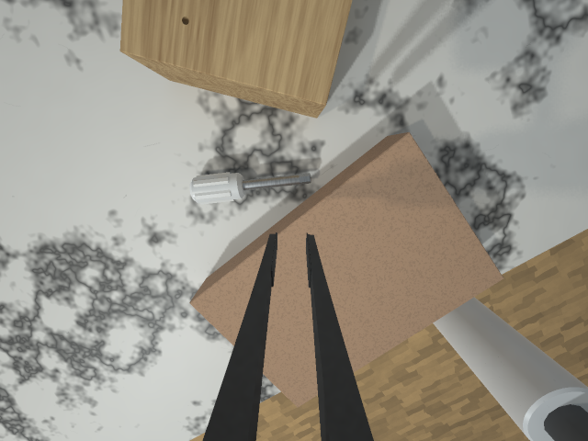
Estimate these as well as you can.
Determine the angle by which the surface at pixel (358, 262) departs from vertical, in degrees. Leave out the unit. 90
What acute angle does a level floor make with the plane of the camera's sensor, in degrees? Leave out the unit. 15
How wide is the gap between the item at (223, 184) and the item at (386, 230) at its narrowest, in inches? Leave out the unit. 0.4
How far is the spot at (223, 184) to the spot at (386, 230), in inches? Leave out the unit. 5.4
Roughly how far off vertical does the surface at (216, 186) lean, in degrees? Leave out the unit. 84
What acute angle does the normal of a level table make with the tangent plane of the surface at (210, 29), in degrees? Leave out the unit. 90
